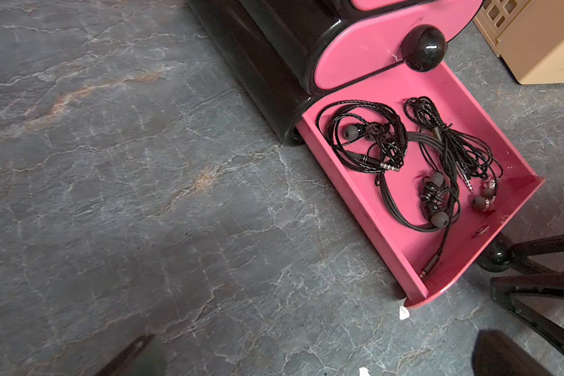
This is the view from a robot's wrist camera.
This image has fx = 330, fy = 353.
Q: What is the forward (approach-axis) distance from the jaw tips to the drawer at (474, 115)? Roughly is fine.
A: Roughly 238 millimeters
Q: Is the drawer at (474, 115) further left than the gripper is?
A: No
